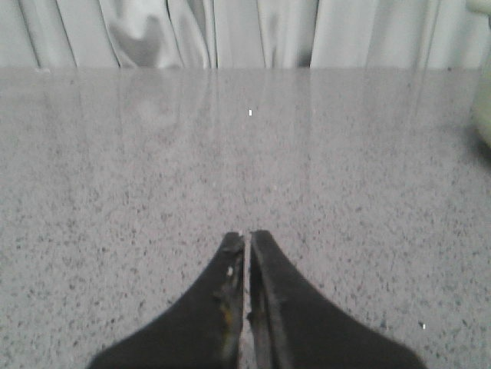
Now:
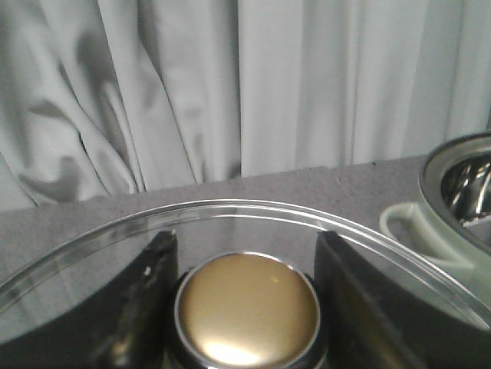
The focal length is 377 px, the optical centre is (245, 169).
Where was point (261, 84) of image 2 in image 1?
out of view
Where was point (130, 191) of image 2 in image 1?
[204, 66]
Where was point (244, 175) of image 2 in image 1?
[313, 66]
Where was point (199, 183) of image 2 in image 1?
[268, 67]
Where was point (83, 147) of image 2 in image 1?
[167, 9]
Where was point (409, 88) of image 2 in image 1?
out of view
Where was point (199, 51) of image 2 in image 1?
out of view
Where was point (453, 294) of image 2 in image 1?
out of view
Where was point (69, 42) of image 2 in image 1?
out of view
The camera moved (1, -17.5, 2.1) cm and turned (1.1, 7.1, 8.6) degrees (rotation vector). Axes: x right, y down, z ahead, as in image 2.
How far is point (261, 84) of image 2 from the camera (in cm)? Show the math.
Match in image 1: out of view, so can't triangulate
Depth: about 53.0 cm
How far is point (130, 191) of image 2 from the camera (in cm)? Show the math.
Match in image 1: (204, 66)
Lens distortion: small
Without the rotation = (204, 66) rotated by (-1.1, -7.1, -8.6) degrees = (141, 82)
Shift in y = 82 - 191 = -109 px
Pixels from centre = 82 - 169 = -87 px
Depth = (focal length * move down - pixels from centre * move ahead) / shift = (377 * (-17.5) - (-87) * 2.1) / (-109) = (-6597.5 - (-182.7)) / (-109) = -6414.8 / (-109) = 58.9 cm
